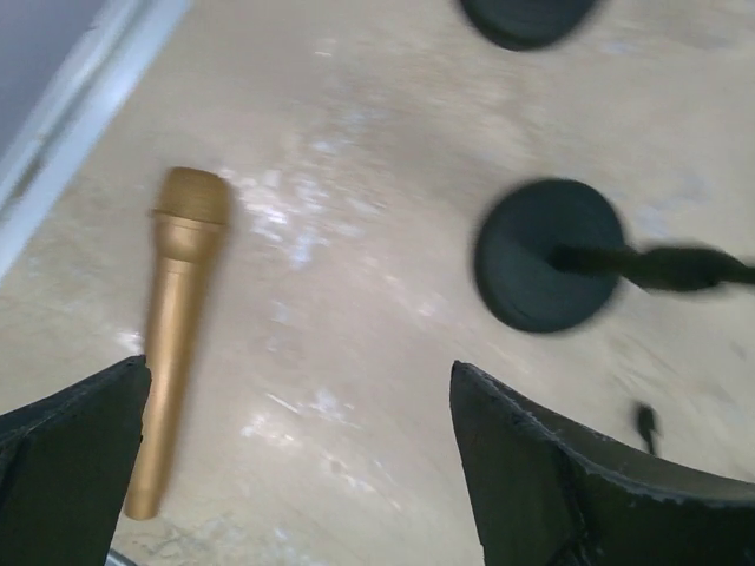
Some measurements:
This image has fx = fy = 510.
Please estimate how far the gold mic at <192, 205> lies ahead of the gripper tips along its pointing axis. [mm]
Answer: 153
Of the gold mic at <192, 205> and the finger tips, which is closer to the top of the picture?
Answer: The gold mic at <192, 205>.
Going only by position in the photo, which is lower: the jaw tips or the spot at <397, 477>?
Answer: The spot at <397, 477>.
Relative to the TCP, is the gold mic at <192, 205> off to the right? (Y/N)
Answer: N.
